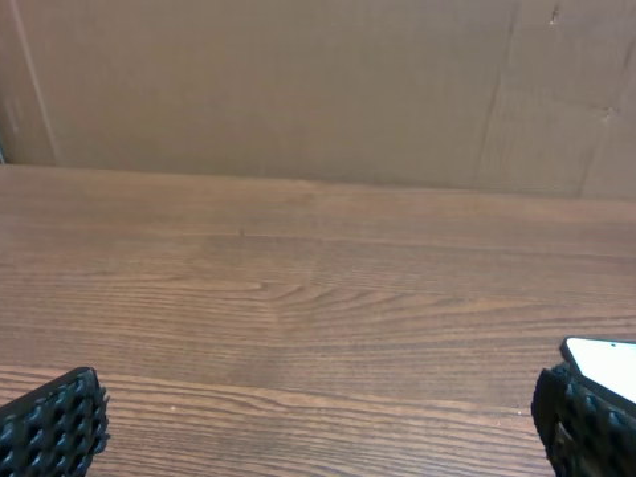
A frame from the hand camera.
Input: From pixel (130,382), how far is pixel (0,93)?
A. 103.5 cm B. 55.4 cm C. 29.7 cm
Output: B.
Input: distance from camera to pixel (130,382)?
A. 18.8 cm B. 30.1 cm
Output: B.
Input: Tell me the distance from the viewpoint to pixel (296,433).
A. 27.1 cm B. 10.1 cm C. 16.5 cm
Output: A.
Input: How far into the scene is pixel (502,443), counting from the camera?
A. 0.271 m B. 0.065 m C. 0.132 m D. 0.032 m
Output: A.
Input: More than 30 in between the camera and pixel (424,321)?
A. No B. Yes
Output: A.
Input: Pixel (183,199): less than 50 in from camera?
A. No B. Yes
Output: B.
